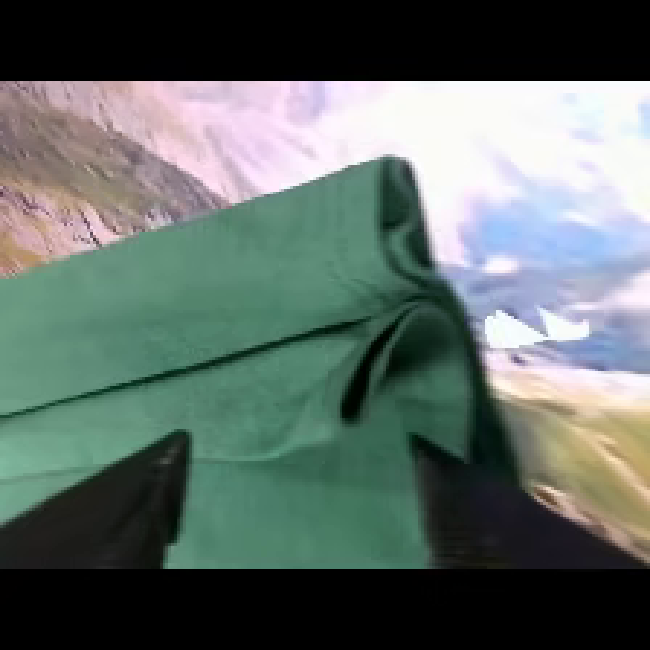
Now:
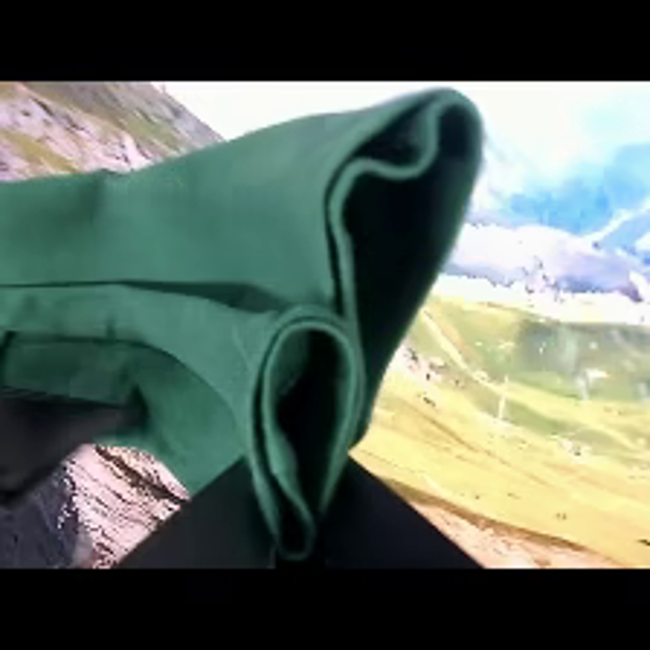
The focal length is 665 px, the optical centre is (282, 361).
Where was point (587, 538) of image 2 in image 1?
out of view
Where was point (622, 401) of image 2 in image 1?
out of view
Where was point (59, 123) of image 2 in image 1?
[14, 205]
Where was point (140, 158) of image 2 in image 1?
[109, 234]
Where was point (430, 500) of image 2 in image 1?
out of view
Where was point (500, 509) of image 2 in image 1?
out of view
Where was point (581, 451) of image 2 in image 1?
out of view
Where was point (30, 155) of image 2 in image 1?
[0, 256]
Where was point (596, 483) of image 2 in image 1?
out of view
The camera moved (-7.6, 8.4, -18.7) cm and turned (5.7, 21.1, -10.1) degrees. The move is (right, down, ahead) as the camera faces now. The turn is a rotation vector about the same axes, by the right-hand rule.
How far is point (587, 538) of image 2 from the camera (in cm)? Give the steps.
Match in image 1: out of view, so can't triangulate
Depth by eye ≈ 39.2 cm
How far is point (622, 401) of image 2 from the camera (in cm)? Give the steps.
Match in image 1: out of view, so can't triangulate
Depth by eye ≈ 37.6 cm
